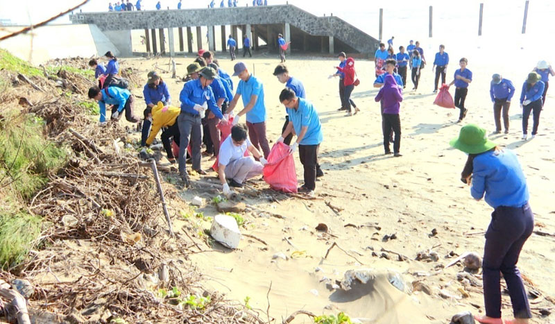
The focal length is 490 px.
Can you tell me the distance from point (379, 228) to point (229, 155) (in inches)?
84.8

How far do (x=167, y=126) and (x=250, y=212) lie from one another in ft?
7.53

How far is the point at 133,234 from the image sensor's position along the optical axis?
4.45m

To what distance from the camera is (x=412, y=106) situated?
14094mm

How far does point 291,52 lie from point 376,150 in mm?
24325

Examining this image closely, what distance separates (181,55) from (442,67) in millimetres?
19850

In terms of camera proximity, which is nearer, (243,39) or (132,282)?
(132,282)

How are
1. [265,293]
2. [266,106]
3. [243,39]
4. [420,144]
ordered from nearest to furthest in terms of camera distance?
[265,293]
[420,144]
[266,106]
[243,39]

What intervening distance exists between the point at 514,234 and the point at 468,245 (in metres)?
1.84

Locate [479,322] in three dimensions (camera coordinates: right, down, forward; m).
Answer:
(1.69, 1.34, 4.10)

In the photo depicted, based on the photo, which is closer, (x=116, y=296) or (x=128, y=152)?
(x=116, y=296)

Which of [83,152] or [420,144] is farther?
[420,144]

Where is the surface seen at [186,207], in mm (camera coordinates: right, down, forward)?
(-1064, 534, 5707)

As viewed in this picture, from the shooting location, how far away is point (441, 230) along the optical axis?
19.7 ft

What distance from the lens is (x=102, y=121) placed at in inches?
320

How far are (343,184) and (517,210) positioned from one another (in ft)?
13.0

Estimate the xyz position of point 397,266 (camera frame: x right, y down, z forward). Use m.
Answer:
(1.24, 1.07, 5.05)

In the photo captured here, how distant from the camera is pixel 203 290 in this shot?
13.0ft

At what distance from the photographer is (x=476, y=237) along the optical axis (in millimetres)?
5762

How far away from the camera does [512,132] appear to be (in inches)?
428

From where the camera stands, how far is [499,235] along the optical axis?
385 cm

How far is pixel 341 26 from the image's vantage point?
2933 centimetres

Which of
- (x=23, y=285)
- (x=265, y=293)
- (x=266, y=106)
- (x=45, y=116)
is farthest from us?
(x=266, y=106)
